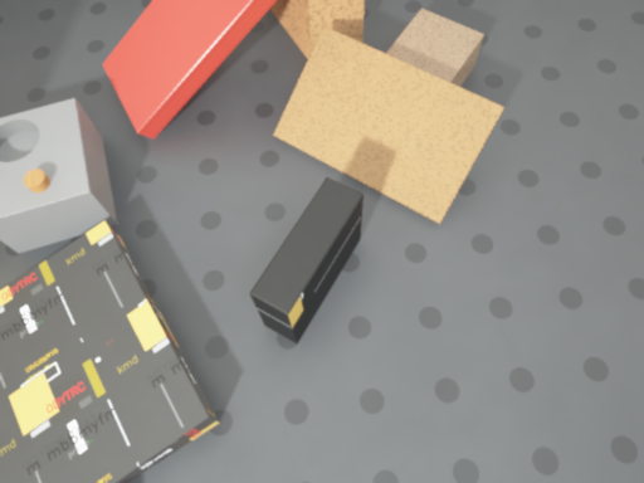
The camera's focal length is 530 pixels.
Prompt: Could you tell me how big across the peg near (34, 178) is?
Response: 12 mm.

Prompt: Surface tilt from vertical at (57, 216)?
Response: 0°.

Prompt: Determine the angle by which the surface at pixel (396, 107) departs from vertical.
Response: 57°.

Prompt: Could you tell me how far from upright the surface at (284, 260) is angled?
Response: 90°.

